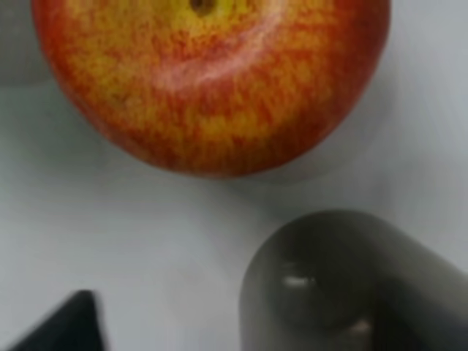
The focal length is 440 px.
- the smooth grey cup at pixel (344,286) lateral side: right
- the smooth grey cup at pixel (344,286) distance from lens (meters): 0.164
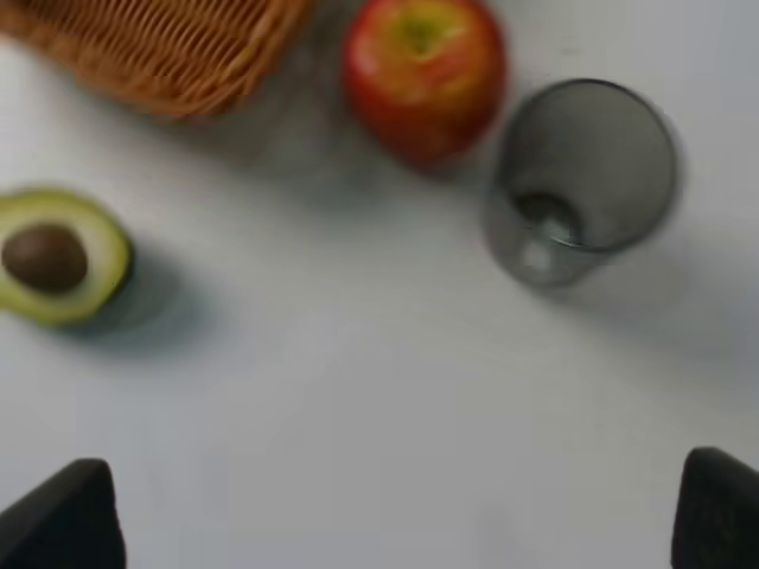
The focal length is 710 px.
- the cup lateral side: right
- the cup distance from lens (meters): 0.350
